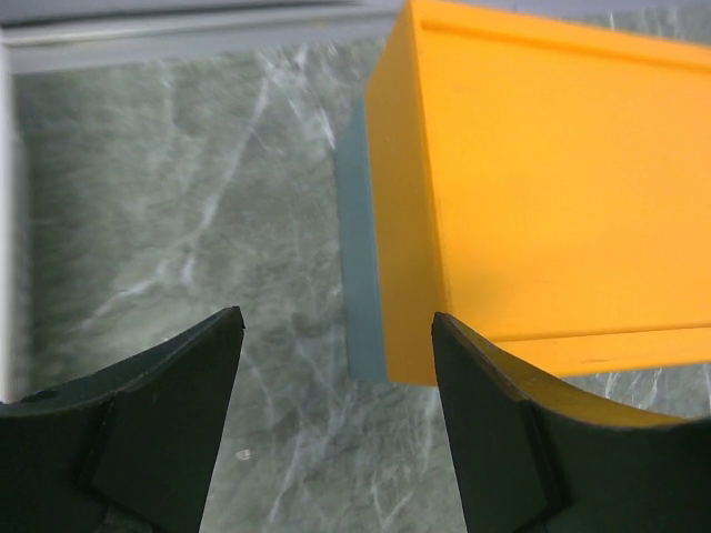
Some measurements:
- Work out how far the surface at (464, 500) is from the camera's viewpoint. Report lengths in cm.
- It's roughly 10.9cm from the lens.
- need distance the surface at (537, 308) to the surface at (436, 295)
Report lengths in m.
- ~0.040m
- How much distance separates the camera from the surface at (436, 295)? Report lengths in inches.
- That's 6.5in.
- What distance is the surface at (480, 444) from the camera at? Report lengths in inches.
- About 3.8in.
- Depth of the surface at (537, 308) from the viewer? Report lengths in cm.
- Somewhere near 16.7cm.
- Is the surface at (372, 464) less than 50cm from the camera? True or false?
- True.
